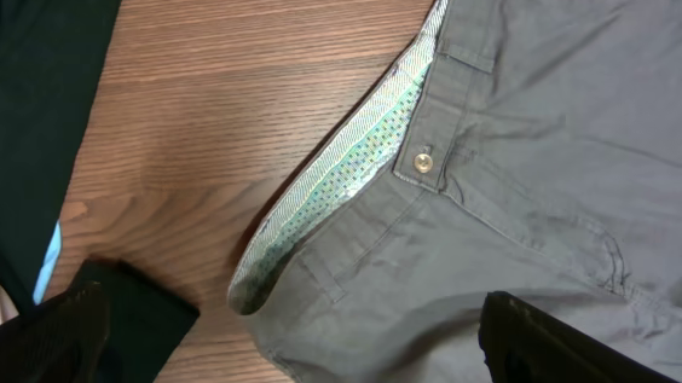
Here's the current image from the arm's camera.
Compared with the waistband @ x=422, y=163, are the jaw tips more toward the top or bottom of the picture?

Bottom.

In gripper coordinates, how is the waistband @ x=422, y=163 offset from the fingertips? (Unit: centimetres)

Right by 10.3 centimetres, then down by 6.7 centimetres, then forward by 21.9 centimetres.

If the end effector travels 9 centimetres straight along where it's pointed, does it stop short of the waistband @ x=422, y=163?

Yep.

